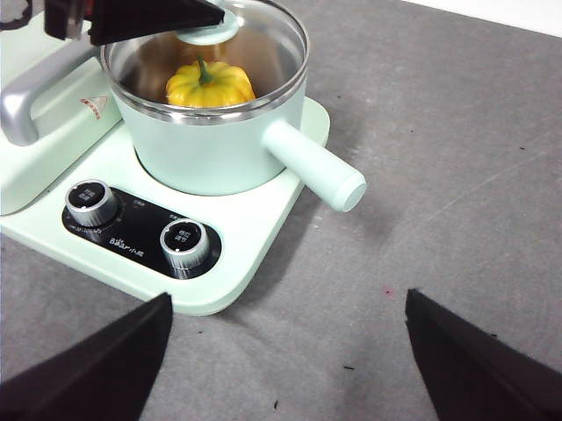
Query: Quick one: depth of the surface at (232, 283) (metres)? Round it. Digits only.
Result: 0.29
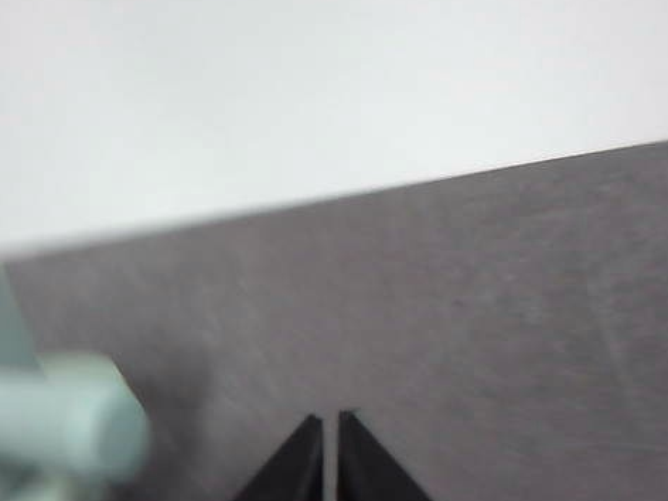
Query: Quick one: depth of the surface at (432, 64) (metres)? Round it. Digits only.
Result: 0.69
